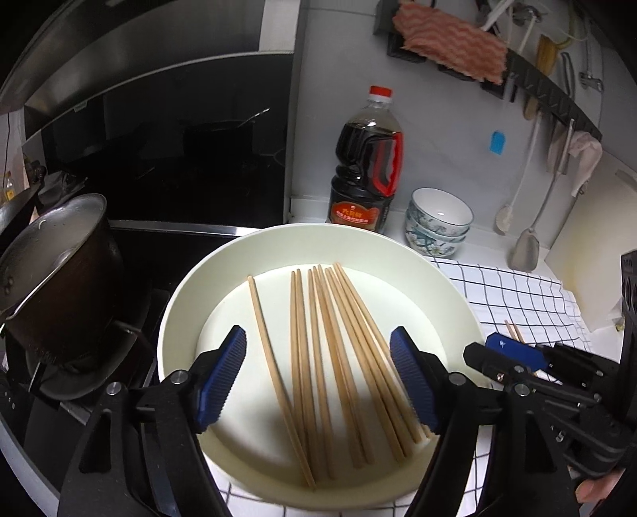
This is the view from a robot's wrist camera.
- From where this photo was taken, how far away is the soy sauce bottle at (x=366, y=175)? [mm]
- Around 320 mm.
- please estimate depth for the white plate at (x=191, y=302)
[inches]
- Around 8.2 in.
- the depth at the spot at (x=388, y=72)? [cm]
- Around 29.3 cm.
